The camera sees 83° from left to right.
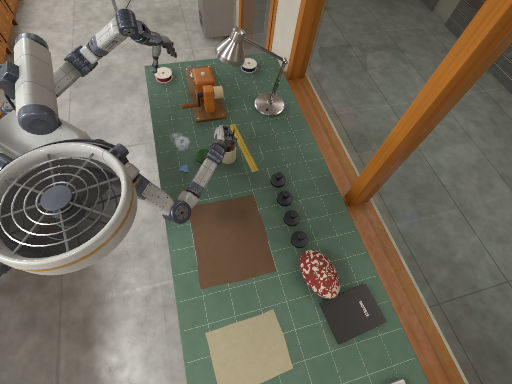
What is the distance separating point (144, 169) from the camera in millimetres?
2315

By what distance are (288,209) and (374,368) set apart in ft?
2.179

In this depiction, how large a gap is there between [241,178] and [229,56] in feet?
1.726

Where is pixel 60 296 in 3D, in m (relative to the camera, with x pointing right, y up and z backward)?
(-1.235, -0.660, -1.810)

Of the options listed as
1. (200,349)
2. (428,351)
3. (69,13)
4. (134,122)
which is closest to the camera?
(200,349)

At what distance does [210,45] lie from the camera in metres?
3.161

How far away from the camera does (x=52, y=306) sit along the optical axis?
177.9cm

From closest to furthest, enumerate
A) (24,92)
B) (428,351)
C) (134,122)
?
(24,92)
(428,351)
(134,122)

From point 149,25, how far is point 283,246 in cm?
323.7

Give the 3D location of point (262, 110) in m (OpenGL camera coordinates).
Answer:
(0.035, 0.439, -1.543)

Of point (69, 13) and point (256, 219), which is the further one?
point (69, 13)

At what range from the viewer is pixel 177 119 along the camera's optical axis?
149.0cm

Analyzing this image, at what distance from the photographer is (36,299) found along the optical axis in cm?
179.1

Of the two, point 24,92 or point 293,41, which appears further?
point 293,41

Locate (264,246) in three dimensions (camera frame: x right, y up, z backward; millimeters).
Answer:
(35, -226, -1188)

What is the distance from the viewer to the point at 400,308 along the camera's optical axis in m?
1.244

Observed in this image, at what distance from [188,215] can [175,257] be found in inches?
9.08

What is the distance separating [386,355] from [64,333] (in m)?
1.772

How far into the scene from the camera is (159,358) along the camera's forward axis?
168.8 centimetres

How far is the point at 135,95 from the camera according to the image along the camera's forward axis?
2.706 m

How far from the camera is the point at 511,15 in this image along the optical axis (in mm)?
649

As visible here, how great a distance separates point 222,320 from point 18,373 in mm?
1440

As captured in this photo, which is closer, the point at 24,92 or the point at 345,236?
the point at 24,92
